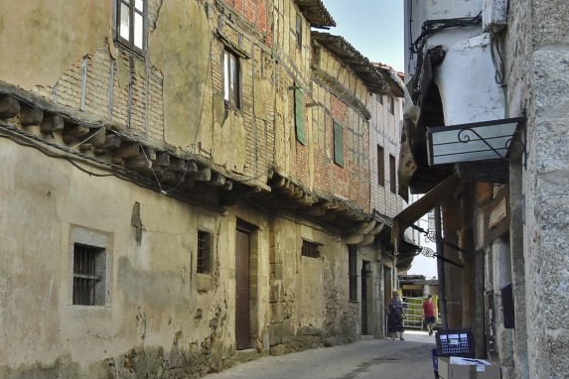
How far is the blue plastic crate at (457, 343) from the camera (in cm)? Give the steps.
Edges: (435, 343), (474, 343)
Physical size ≈ 31.0 cm
Size in pixels = 474 - 435 = 39 px
Focal length ≈ 980 px
Distance from the camera = focal length * physical size / size in pixels = 980 * 31.0 / 39 = 779.0 cm
